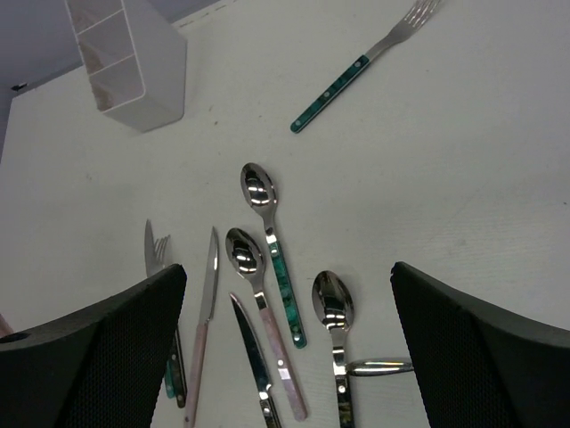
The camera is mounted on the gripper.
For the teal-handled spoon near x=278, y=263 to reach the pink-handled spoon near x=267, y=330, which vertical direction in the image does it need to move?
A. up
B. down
B
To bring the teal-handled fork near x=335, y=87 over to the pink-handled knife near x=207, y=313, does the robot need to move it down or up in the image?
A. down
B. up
A
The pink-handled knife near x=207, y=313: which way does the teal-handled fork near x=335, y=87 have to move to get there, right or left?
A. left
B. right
A
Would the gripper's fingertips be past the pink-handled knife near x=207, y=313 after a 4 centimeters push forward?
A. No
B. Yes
A
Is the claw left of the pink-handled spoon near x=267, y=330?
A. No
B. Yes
A
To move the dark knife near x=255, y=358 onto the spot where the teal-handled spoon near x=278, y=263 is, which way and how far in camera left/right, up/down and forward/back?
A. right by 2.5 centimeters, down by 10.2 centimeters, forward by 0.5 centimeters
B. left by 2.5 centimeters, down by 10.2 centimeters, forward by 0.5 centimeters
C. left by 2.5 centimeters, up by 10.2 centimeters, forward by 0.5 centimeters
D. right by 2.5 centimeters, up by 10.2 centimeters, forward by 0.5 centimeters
D
